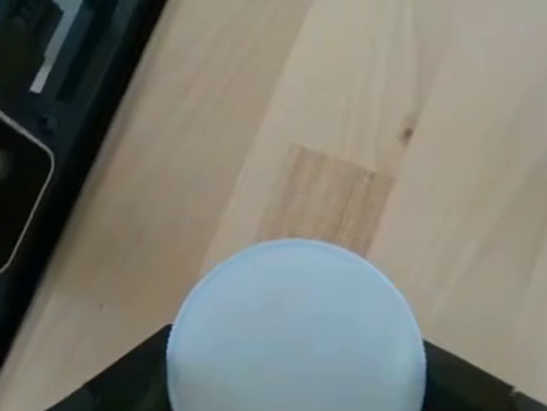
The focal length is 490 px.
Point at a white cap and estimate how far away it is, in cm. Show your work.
Pixel: (297, 368)
Opposite edges: (167, 371), (426, 371)
Size in the image = 426 - 167 = 259 px
True size ≈ 4.4 cm
Distance from the camera = focal length * true size / size in the image = 490 * 4.4 / 259 = 8.3 cm
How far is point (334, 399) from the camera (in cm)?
7.9
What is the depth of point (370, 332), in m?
0.081
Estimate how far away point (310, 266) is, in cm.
8.4
